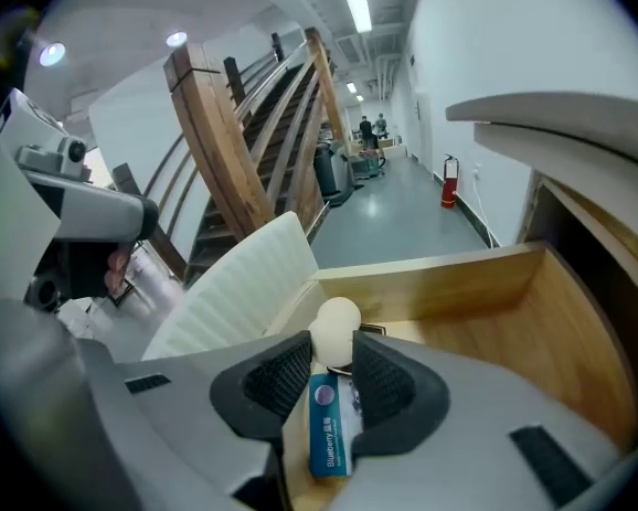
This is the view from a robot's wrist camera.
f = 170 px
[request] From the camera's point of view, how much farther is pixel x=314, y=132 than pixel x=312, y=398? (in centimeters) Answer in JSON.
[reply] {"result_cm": 138}
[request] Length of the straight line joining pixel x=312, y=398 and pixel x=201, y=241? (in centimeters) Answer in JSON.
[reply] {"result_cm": 197}
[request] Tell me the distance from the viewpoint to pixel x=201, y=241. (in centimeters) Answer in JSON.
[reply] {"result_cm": 163}
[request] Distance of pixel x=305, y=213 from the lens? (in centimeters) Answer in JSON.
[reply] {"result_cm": 142}
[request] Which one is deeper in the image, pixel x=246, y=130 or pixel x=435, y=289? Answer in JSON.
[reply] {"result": "pixel x=246, y=130"}
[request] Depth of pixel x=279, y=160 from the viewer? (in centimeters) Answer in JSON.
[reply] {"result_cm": 95}
